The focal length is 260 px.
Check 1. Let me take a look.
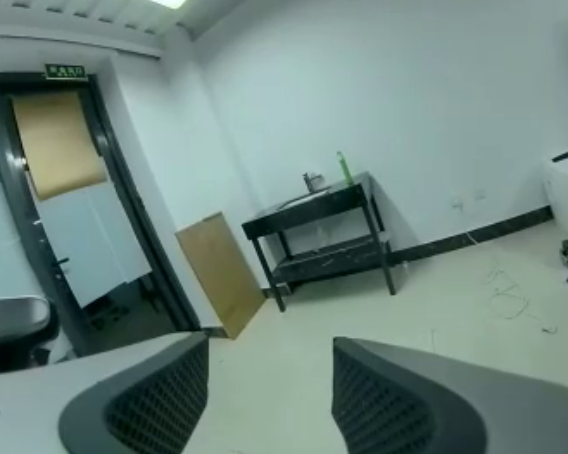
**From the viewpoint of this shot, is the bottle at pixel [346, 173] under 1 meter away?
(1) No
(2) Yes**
1

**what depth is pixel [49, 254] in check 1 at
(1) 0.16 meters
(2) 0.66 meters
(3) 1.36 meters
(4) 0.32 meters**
3

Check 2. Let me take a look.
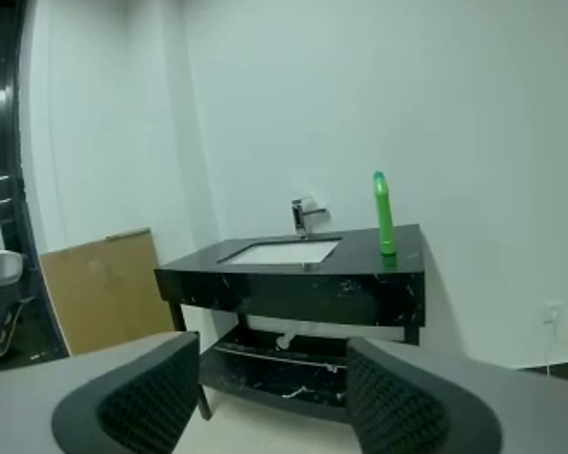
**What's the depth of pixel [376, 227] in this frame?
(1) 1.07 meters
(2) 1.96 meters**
1

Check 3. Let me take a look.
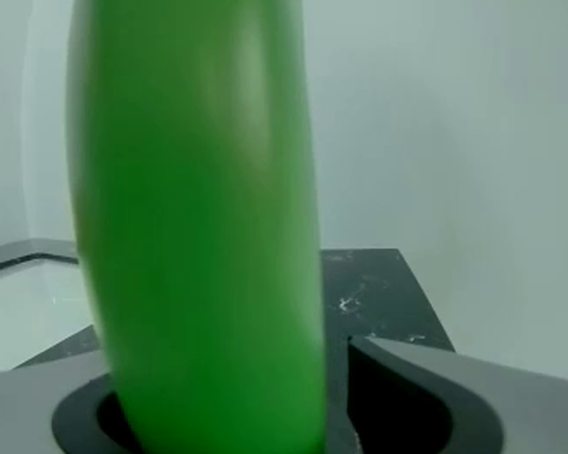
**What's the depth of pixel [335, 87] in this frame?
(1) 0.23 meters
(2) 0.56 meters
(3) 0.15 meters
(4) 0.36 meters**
4

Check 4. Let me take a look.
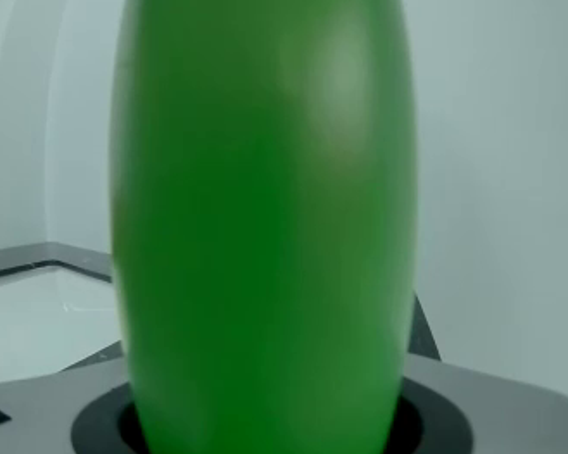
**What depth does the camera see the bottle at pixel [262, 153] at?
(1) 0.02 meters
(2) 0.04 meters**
2

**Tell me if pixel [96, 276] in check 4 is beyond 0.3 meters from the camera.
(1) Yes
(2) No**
1

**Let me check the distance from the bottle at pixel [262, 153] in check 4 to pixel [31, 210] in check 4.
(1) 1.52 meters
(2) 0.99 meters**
2

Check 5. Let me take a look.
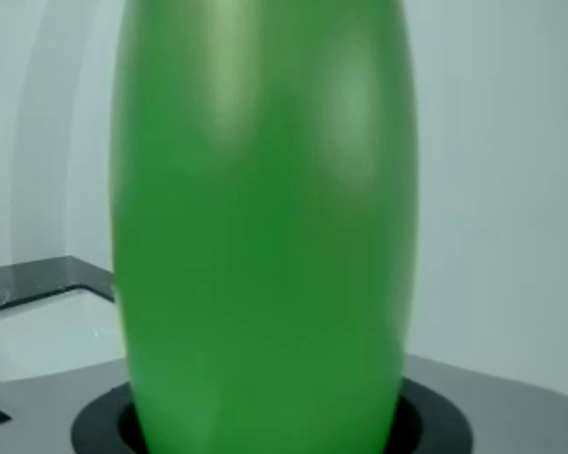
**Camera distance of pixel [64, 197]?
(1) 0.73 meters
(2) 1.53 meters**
1

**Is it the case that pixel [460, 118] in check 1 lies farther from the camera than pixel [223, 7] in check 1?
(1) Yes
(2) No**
2

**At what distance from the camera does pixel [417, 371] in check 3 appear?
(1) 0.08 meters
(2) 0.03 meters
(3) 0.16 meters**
1

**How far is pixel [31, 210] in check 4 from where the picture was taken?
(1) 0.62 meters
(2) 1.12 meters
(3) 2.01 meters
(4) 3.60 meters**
1

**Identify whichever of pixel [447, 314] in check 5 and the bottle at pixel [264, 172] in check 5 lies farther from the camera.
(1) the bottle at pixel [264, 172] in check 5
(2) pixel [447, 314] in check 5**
2

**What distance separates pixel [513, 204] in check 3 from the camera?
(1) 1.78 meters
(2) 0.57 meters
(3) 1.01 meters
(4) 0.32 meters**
4

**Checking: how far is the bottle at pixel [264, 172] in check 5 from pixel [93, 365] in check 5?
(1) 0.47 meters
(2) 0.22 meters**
1

